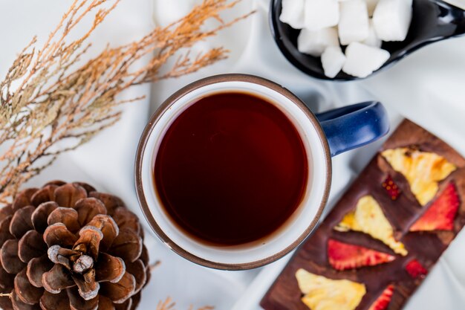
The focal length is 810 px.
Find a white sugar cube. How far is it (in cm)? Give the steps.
Position in the image: (363, 59)
Edge pixels: (344, 64), (390, 55)
Apparent size = √((390 − 344)² + (64 − 55)²) = 47 px
Real size ≈ 2.2 cm
Distance from the camera = focal length × real size / apparent size = 810 × 2.2 / 47 = 37.9 cm
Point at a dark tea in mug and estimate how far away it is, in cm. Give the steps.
Position in the image: (230, 169)
Edge pixels: (174, 221), (285, 116)
Apparent size = √((285 − 174)² + (221 − 116)²) = 153 px
Real size ≈ 7.0 cm
Distance from the camera = focal length × real size / apparent size = 810 × 7.0 / 153 = 37.1 cm
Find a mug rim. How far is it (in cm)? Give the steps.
Position in the image: (145, 143)
Edge pixels: (182, 256), (274, 82)
Apparent size = √((274 − 182)² + (256 − 82)²) = 197 px
Real size ≈ 8.4 cm
Distance from the camera = focal length × real size / apparent size = 810 × 8.4 / 197 = 34.5 cm
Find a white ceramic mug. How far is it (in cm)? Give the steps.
Position in the image: (318, 168)
Edge pixels: (144, 212), (385, 112)
Apparent size = √((385 − 144)² + (212 − 112)²) = 261 px
Real size ≈ 11.4 cm
Distance from the camera = focal length × real size / apparent size = 810 × 11.4 / 261 = 35.4 cm
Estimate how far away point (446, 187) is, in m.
0.416
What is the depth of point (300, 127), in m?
0.363
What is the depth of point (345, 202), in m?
0.415
